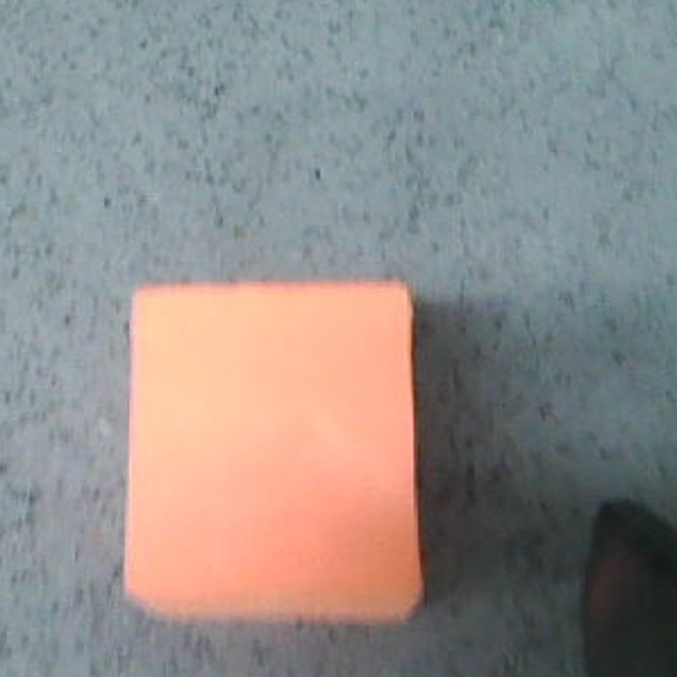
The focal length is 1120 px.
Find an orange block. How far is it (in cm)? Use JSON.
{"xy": [273, 450], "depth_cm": 22.6}
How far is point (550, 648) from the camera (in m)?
0.27
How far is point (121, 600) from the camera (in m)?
0.28
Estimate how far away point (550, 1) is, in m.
0.34
